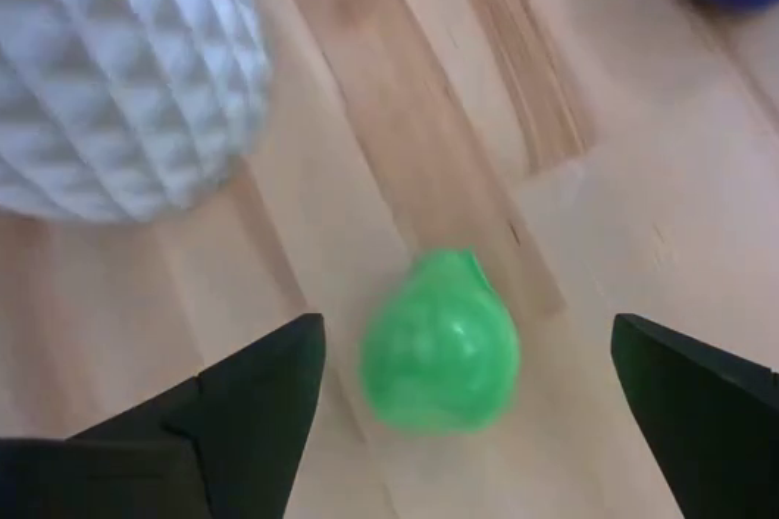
The rounded toy fruit seen at (440, 362) less wide than 0.099 meters?
1: Yes 2: No

1

Where along the depth axis is the plant pot seen at (109, 91), counting from the camera?
1: 0.075 meters 2: 0.126 meters

2

